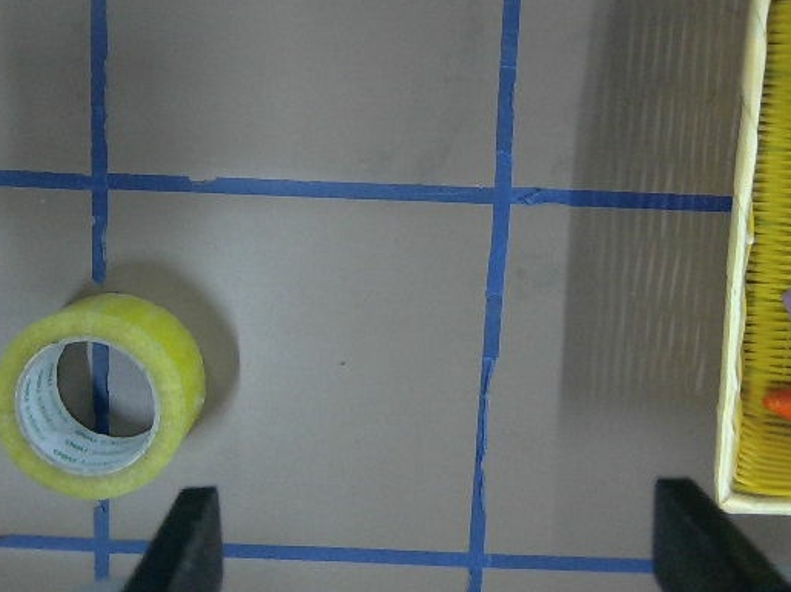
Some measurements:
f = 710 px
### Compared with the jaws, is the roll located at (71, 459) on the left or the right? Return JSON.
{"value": "left"}

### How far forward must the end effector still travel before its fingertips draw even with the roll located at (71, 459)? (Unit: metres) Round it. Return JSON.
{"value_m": 0.25}

